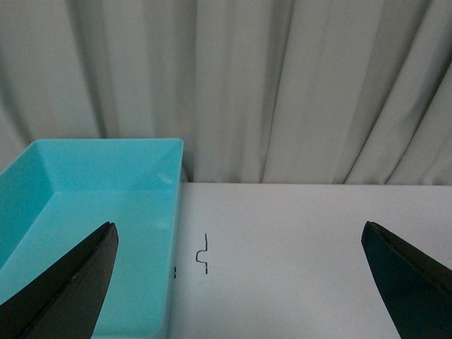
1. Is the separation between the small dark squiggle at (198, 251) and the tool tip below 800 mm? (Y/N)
Y
